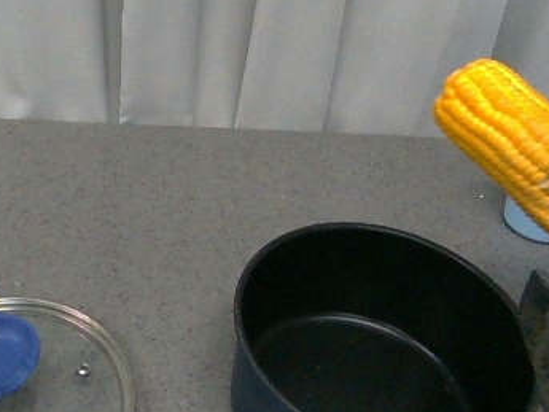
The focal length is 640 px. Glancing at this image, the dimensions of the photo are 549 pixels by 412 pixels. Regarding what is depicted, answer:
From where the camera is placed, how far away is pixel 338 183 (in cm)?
63.8

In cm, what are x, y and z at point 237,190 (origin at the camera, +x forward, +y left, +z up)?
(60.5, 3.6, 1.5)

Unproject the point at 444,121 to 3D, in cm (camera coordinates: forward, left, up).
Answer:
(31.0, -7.9, 4.0)

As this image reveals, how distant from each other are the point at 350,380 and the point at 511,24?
0.457 metres

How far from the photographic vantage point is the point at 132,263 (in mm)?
502

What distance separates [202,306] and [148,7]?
0.952 feet

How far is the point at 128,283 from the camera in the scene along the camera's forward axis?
0.484 metres

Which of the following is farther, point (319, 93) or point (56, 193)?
point (319, 93)

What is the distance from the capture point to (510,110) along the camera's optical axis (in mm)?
297

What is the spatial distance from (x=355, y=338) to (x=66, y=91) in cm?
38.6

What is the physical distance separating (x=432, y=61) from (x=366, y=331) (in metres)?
0.329

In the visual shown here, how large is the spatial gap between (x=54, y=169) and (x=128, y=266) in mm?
153

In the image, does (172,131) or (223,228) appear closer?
(223,228)

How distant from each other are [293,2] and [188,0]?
10.0cm

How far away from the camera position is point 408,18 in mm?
645

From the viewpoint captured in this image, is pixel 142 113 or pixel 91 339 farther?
pixel 142 113

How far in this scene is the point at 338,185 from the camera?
0.639 m

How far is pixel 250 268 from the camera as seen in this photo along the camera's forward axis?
392mm

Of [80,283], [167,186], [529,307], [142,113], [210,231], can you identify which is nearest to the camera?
[529,307]

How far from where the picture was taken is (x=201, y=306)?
18.81 inches

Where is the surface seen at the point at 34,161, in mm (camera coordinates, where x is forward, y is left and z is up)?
(593, 233, 43)

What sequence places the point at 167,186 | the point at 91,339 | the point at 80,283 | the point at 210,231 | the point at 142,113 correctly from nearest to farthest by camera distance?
1. the point at 91,339
2. the point at 80,283
3. the point at 210,231
4. the point at 167,186
5. the point at 142,113

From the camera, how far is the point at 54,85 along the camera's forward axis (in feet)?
2.074
